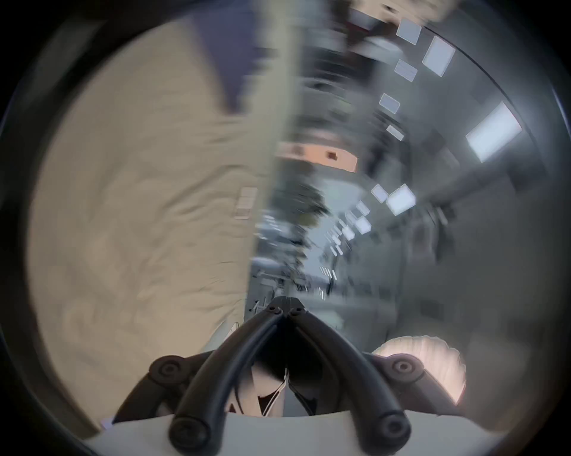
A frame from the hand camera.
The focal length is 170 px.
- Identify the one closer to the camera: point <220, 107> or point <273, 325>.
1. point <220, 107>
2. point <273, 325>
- 2
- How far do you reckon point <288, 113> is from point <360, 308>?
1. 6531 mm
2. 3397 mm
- 1
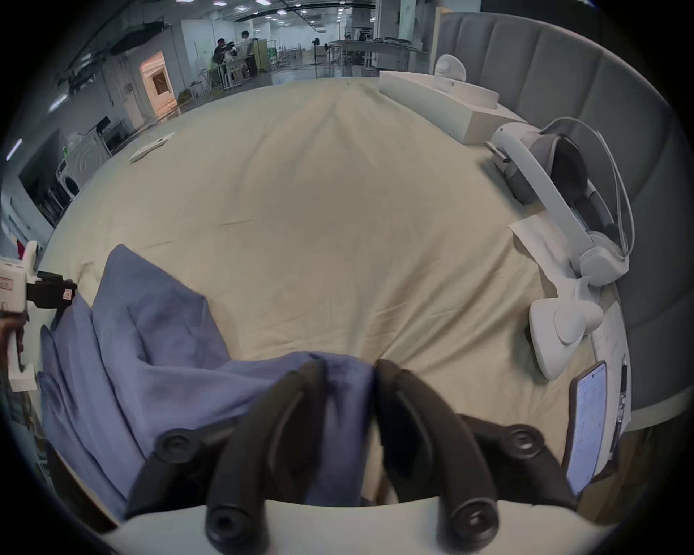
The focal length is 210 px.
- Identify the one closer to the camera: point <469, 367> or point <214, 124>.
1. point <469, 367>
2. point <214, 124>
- 1
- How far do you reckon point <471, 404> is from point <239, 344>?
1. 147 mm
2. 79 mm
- 1
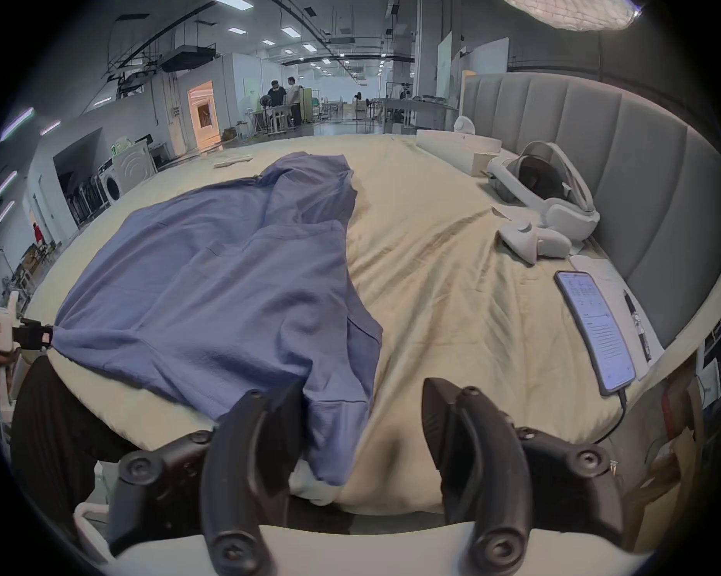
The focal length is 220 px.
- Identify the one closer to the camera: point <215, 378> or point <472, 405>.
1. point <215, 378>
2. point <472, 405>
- 2
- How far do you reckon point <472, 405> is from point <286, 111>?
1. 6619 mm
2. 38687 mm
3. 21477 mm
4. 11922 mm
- 1
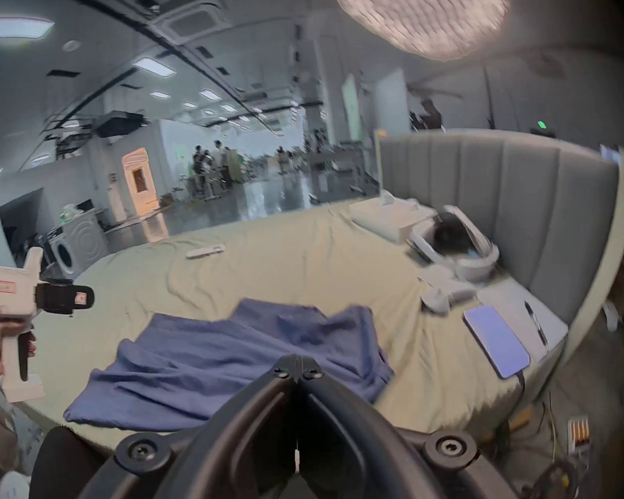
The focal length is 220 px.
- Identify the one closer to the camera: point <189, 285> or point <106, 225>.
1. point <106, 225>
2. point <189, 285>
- 2
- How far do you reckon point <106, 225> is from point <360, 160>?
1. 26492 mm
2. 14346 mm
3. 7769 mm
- 3
